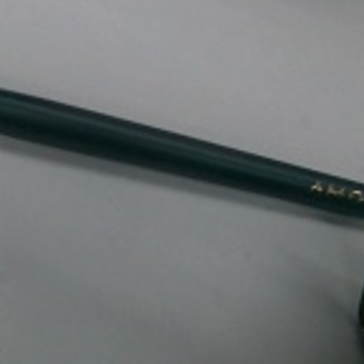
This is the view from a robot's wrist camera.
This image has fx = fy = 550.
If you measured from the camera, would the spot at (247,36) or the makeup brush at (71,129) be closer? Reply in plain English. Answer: The makeup brush at (71,129) is closest.
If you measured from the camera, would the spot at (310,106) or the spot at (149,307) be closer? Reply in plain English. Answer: The spot at (149,307) is closest.
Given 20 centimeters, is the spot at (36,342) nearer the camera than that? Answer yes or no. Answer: Yes
